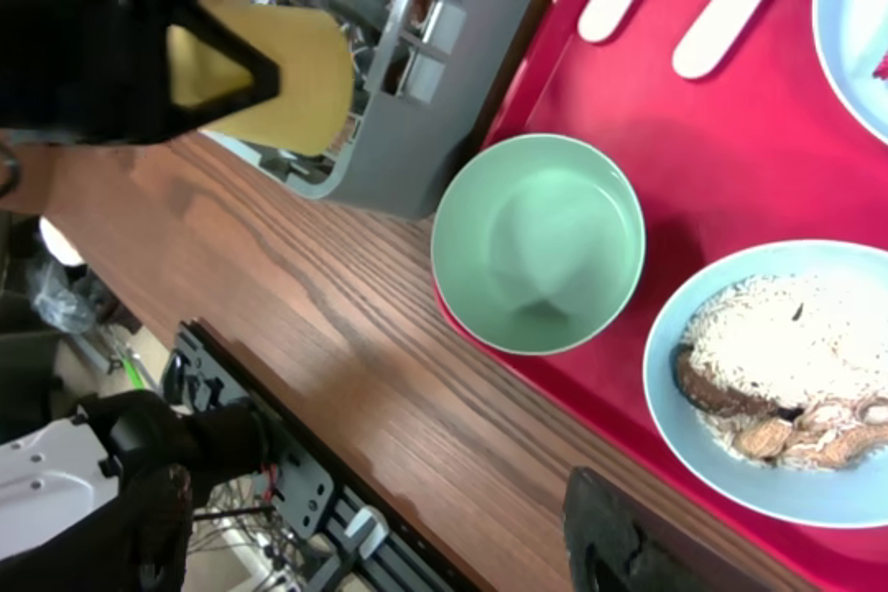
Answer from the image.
With respect to the gripper, is the light-blue bowl located at column 854, row 499 located on the left or on the right?
Pretty sure it's right.
how far ahead of the gripper tips is the light-blue bowl located at column 854, row 499 along its axis
A rough figure will do.
Estimated 4in.
